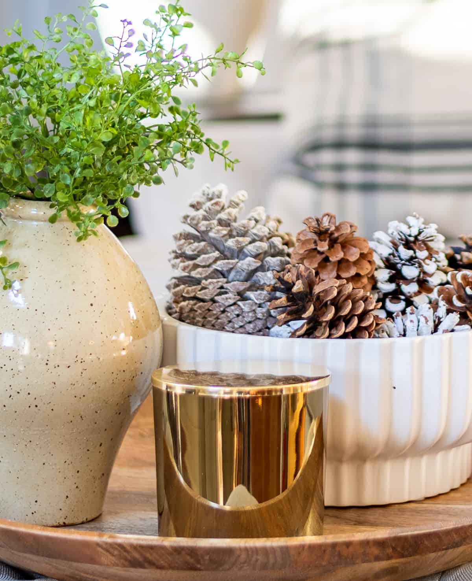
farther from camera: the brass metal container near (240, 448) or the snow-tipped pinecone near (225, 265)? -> The snow-tipped pinecone is further away.
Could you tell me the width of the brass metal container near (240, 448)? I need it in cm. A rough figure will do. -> 10 cm, roughly.
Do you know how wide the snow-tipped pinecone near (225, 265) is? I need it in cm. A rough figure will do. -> Around 9 cm, I'd say.
